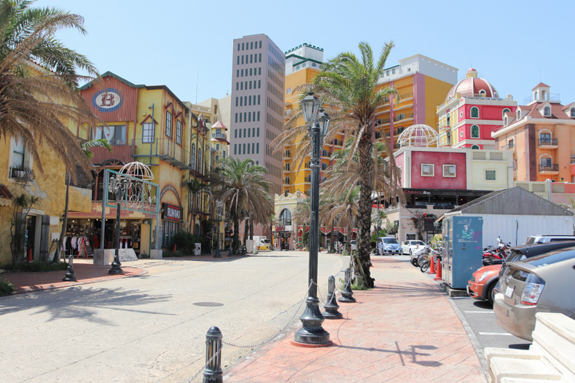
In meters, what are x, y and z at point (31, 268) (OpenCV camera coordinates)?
(-10.55, 3.17, 19.32)

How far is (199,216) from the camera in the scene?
4617 centimetres

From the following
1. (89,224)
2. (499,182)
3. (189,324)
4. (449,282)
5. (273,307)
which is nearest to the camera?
(189,324)

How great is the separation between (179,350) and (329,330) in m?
2.89

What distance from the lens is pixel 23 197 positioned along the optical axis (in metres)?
19.6

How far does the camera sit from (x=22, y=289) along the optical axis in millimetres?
13566

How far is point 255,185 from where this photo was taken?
43.7 m

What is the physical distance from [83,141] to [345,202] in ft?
78.0

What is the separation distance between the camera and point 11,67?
13.6 metres

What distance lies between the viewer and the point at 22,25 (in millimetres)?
13296

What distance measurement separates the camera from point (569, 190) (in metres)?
54.2

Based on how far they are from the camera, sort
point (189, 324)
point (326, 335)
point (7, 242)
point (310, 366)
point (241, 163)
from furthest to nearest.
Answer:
point (241, 163), point (7, 242), point (189, 324), point (326, 335), point (310, 366)

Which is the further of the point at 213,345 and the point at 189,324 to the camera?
the point at 189,324

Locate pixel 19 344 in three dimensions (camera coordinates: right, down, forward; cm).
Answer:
(-400, 229, 700)

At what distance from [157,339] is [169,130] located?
1215 inches

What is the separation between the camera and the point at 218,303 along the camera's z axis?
11853 mm

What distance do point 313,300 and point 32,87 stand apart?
10891 mm

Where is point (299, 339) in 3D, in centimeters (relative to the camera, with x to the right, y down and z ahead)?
(18, 231, 746)

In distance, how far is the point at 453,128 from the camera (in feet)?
236

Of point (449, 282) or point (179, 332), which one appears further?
point (449, 282)

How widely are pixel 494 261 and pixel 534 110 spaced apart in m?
53.8

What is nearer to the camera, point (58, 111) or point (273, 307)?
point (273, 307)

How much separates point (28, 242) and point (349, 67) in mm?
15996
